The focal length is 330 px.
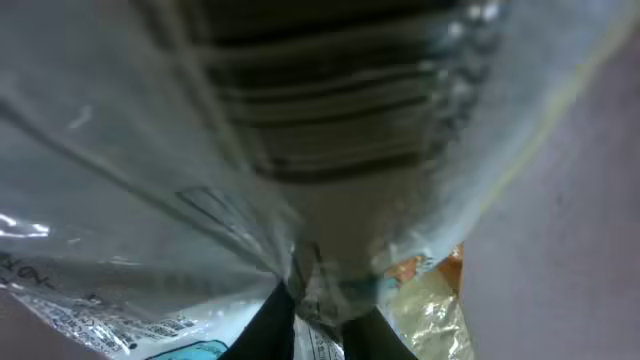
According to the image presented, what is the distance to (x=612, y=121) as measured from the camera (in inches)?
3.17

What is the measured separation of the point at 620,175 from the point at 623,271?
5.6 centimetres

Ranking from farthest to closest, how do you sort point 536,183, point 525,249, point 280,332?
1. point 525,249
2. point 536,183
3. point 280,332

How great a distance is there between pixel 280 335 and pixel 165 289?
70 mm

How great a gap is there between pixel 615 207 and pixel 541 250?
26 mm

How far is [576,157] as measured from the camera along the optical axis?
89 mm

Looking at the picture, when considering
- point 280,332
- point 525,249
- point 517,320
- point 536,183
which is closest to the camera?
point 280,332

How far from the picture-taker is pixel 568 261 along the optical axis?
0.12 metres

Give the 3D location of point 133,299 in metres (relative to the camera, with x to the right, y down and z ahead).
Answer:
(-0.067, 0.044, 0.117)

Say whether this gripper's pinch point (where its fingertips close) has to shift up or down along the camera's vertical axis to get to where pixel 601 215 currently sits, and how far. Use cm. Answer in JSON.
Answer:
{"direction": "up", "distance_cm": 2.3}

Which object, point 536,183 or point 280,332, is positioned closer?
point 280,332

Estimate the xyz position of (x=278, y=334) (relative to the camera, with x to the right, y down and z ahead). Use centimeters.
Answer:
(-0.8, 3.1, 6.5)

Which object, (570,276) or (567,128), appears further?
(570,276)

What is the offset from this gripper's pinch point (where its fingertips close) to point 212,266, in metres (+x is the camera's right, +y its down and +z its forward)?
(-0.036, -0.005, 0.016)

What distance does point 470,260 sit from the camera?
0.383 feet

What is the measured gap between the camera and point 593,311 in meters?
0.14

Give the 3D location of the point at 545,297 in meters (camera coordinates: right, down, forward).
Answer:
(0.096, 0.050, 0.136)

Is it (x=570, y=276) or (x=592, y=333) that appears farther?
(x=592, y=333)

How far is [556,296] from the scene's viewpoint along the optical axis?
13.5 centimetres

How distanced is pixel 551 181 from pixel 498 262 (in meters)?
0.04

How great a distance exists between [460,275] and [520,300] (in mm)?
39

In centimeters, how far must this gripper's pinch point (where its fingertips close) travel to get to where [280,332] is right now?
2.9

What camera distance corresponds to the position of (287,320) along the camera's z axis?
0.07m

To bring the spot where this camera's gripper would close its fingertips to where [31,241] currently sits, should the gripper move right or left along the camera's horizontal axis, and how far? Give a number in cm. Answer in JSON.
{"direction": "left", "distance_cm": 9.0}

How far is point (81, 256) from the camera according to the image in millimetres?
107

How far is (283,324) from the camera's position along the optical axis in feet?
0.23

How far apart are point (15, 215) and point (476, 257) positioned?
14.9cm
